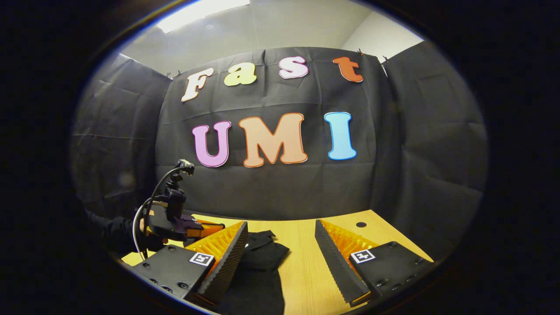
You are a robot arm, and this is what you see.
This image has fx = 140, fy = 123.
**Could you estimate how far the wooden table at (x=302, y=267) is from the camera?
(A) 36.0 cm (B) 73.3 cm**
A

**Depth to the point at (x=243, y=213), please.
(A) 170.0 cm (B) 82.3 cm (C) 726.0 cm (D) 351.3 cm**
B

**Check whether the distance from the camera to the point at (x=215, y=253) exceeds 3 cm.
(A) No (B) Yes**
B

**What's the camera depth reading for the point at (x=246, y=138)?
(A) 120.8 cm (B) 77.1 cm**
B

**From the camera's viewpoint, is the point at (x=262, y=130) closer in than the point at (x=379, y=225)?
(A) No (B) Yes**
A

**The point at (x=384, y=202) is how far from the camera?
(A) 127.9 cm (B) 72.2 cm**
B

